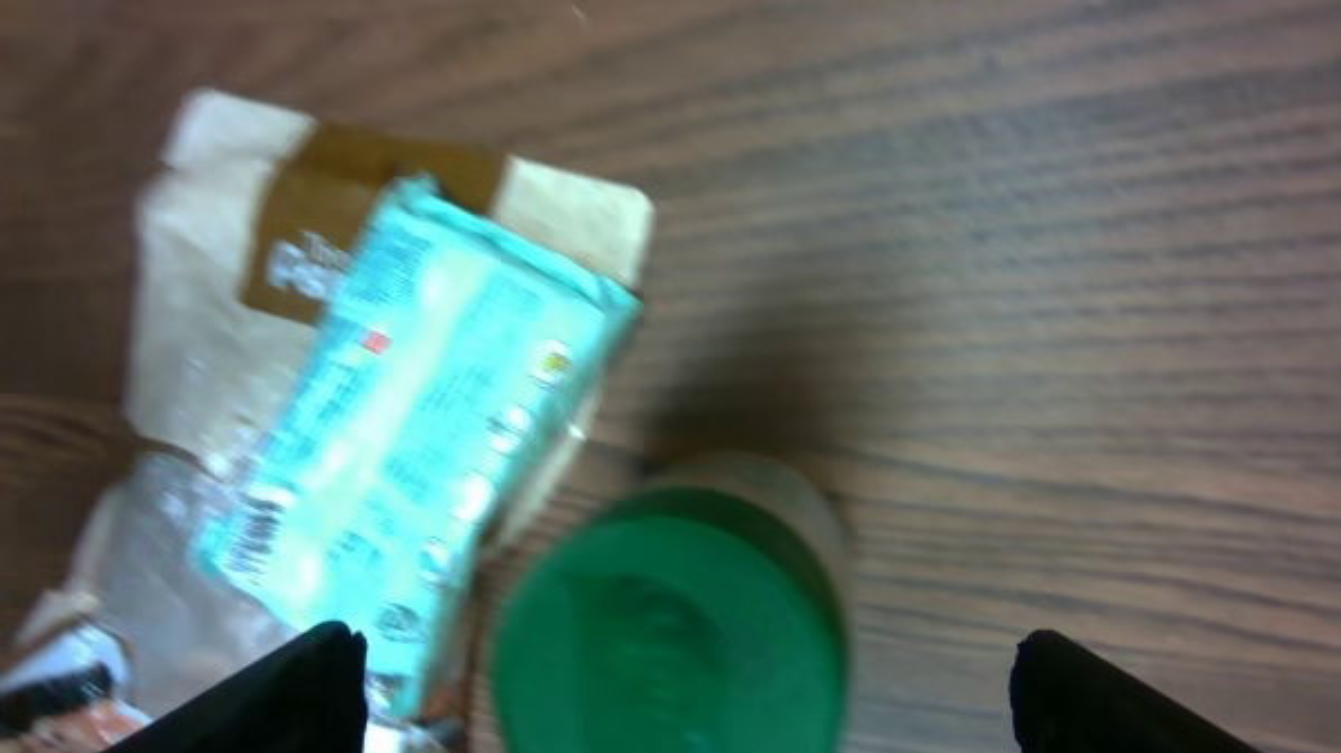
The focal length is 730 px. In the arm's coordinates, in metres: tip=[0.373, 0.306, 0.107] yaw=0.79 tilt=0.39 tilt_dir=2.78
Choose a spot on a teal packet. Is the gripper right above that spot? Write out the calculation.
Teal packet: at (474, 327)
Where the gripper would land: (732, 602)
Gap right in the picture ≈ -0.074 m
Gap up in the picture ≈ 0.046 m
Picture right, in the arm's axes = (cos(yaw), sin(yaw)) = (cos(0.79), sin(0.79)) = (0.704, 0.710)
Picture up, in the arm's axes = (-sin(yaw), cos(yaw)) = (-0.710, 0.704)
Move = gap right × picture right + gap up × picture up = -0.074 × (0.704, 0.710) + 0.046 × (-0.710, 0.704) = (-0.085, -0.020) m
Target = tip + move = (0.373, 0.306) + (-0.085, -0.020) = (0.288, 0.286) m
Distance to move = √((-0.085)² + (-0.020)²) = 0.087 m
Lined up (within 0.02 m)? 0.087 ≥ 0.02, so no
